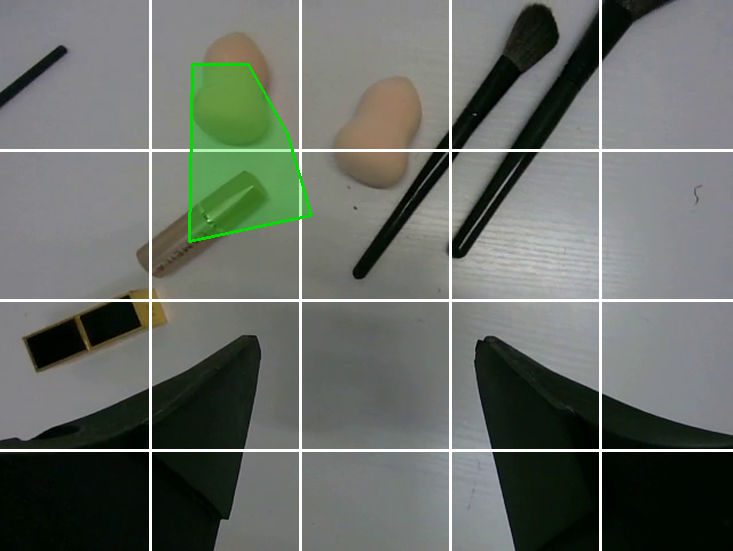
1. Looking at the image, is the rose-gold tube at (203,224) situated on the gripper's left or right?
Left.
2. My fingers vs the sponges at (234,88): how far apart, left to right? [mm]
68 millimeters left.
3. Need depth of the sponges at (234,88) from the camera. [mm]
Approx. 231 millimeters.
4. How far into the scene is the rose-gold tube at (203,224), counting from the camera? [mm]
Approx. 248 millimeters.
